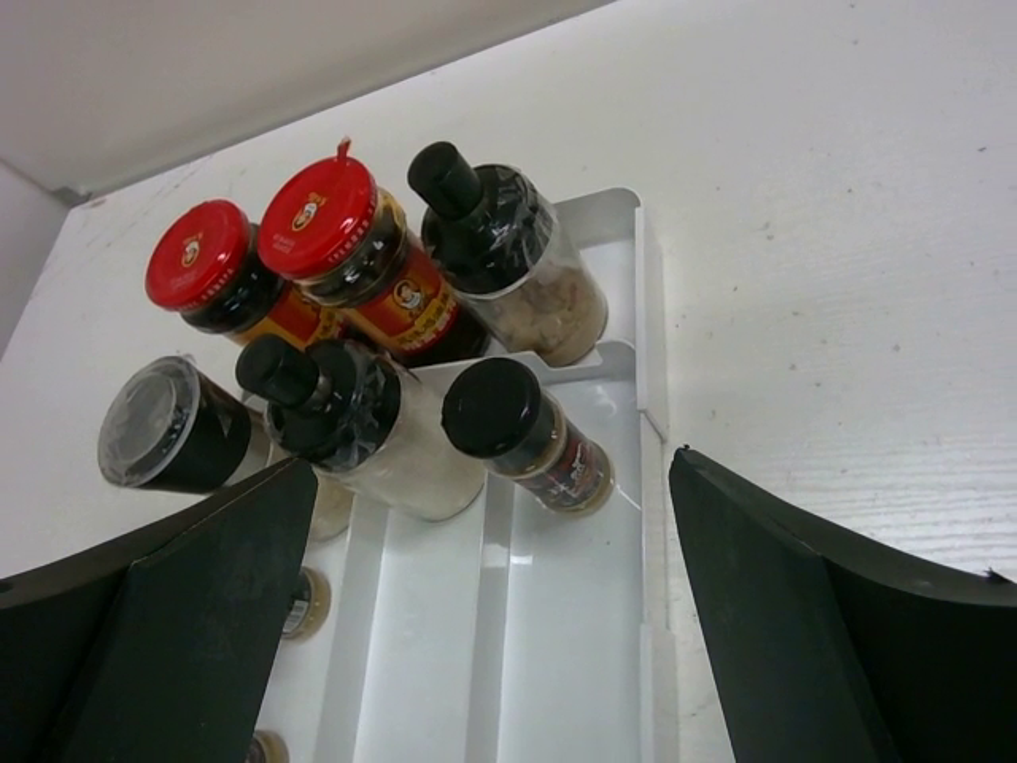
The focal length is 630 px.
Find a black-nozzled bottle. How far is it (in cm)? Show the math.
Location: (499, 245)
Edges: (453, 287), (557, 216)
Span in pixels = √((557 − 453)² + (287 − 216)²) = 126 px
Physical span ≈ 5.8 cm
Depth = focal length × physical span / span in pixels = 630 × 5.8 / 126 = 29.0 cm
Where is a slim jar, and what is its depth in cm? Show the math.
Location: (499, 420)
Edges: (507, 476), (556, 401)
Span in pixels = √((556 − 507)² + (476 − 401)²) = 90 px
Physical span ≈ 3.5 cm
Depth = focal length × physical span / span in pixels = 630 × 3.5 / 90 = 24.5 cm
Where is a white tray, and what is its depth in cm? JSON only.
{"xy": [493, 635], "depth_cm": 30.8}
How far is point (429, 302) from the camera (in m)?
0.332
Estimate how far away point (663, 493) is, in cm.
30.4
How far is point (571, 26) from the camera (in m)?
0.486
